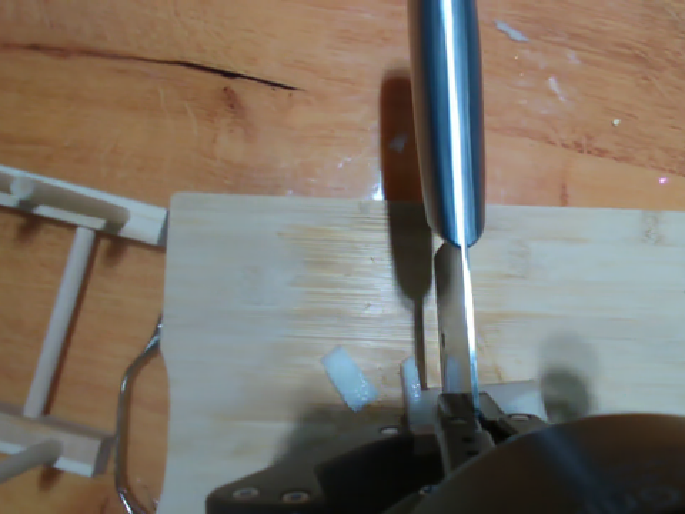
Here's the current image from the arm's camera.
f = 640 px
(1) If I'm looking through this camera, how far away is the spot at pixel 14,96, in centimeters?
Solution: Approx. 35 cm.
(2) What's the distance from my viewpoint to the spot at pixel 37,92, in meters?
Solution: Approx. 0.35 m.
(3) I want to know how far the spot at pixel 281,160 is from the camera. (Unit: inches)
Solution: Approx. 14 in.
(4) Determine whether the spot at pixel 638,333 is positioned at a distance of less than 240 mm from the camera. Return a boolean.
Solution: False
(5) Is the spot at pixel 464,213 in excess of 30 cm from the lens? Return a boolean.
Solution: False
